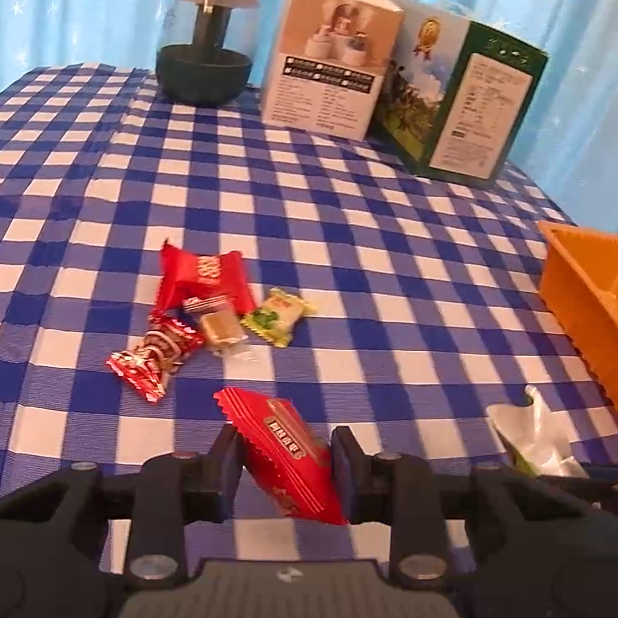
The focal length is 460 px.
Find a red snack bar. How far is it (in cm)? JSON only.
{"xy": [283, 450], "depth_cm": 13.5}
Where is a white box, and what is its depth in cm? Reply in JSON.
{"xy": [331, 88], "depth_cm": 49.3}
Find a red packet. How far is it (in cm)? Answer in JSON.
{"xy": [201, 278], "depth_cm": 26.5}
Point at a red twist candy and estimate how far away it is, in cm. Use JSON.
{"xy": [154, 356], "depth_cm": 23.2}
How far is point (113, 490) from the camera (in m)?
0.089
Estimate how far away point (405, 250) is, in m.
0.383
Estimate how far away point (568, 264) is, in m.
0.329
